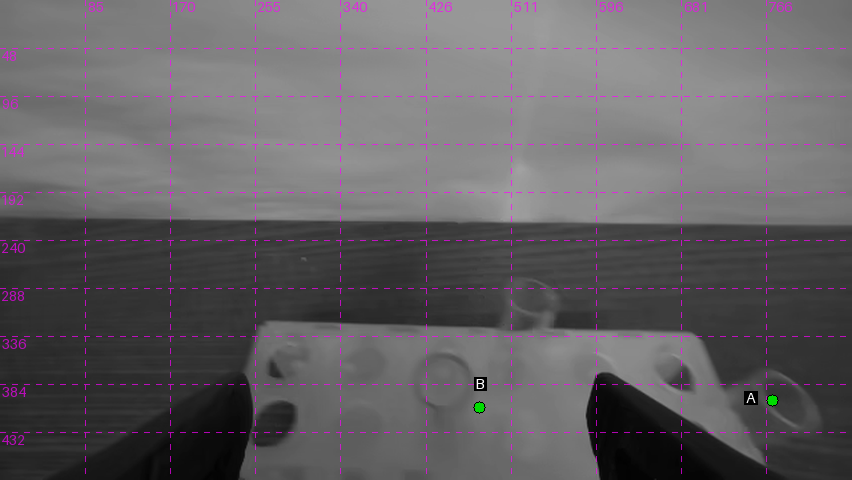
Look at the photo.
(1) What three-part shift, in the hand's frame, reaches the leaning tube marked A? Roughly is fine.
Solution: 204 millimeters right; 120 millimeters down; 117 millimeters forward
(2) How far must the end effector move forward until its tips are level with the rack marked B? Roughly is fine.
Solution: about 46 millimeters
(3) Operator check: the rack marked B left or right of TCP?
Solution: right
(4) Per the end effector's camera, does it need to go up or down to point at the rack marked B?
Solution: down
